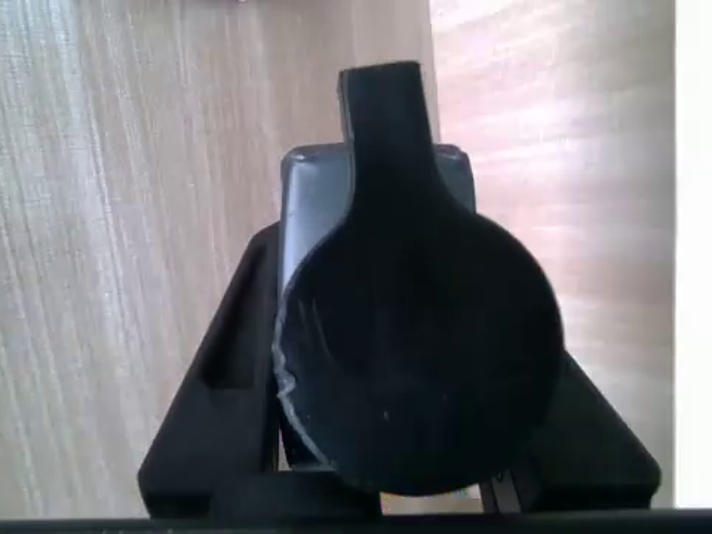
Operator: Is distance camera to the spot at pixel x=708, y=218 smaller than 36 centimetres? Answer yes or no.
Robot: Yes.
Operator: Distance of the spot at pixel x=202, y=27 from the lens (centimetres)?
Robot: 29.8 centimetres.
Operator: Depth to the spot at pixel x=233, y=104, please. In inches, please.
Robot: 12.4 inches.
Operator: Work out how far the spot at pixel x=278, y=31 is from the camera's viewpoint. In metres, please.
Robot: 0.340 metres.
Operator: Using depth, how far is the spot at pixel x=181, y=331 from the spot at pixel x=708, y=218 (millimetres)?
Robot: 278 millimetres.
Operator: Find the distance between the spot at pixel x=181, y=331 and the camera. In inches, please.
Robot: 11.6 inches.
